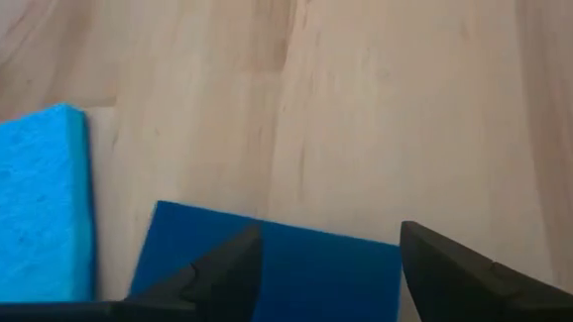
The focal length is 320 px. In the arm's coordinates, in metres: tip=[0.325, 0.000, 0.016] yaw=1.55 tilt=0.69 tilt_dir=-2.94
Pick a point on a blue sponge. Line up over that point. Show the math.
Blue sponge: pixel (41, 219)
Spot straight below the gripper: (337, 240)
Gap right in the image ≈ -0.133 m
Gap up in the image ≈ 0.011 m
Image right, in the arm's axes = (cos(yaw), sin(yaw)) = (cos(1.55), sin(1.55)) = (0.021, 1.000)
Image up, in the arm's axes = (-sin(yaw), cos(yaw)) = (-1.000, 0.021)
Move = gap right × image right + gap up × image up = -0.133 × (0.021, 1.000) + 0.011 × (-1.000, 0.021) = (-0.014, -0.133) m
New position = tip + move = (0.325, 0.000) + (-0.014, -0.133) = (0.311, -0.133) m
Length of the move = √((-0.014)² + (-0.133)²) = 0.134 m
Lined up before moving (within 0.02 m)? 0.134 ≥ 0.02, so no
